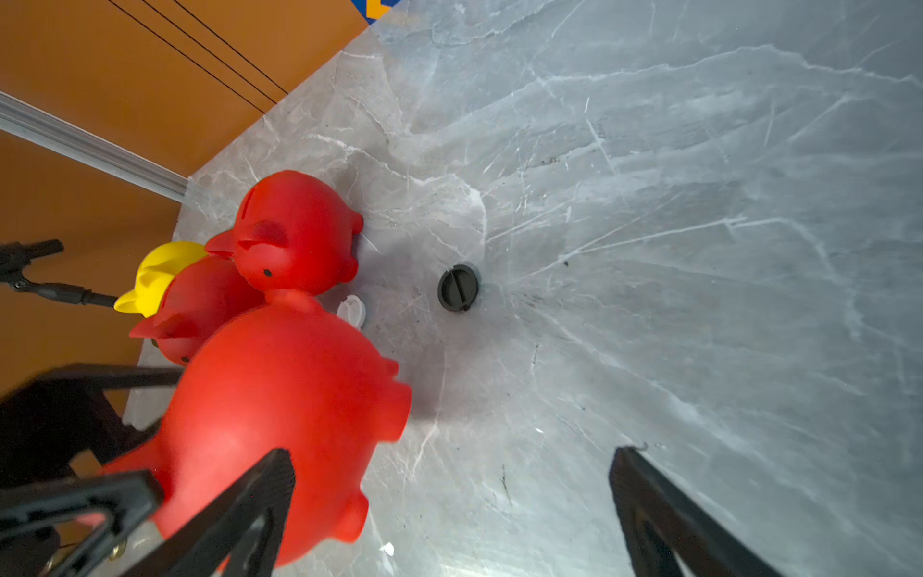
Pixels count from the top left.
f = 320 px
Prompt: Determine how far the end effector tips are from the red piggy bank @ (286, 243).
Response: 23.6 cm

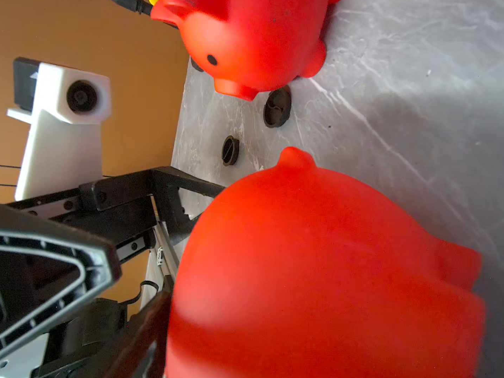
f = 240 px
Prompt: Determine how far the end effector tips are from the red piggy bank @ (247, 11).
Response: 14.0 cm

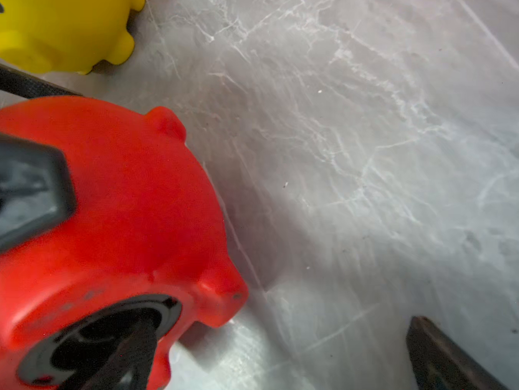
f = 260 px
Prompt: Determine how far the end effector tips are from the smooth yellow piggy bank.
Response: 22.9 cm

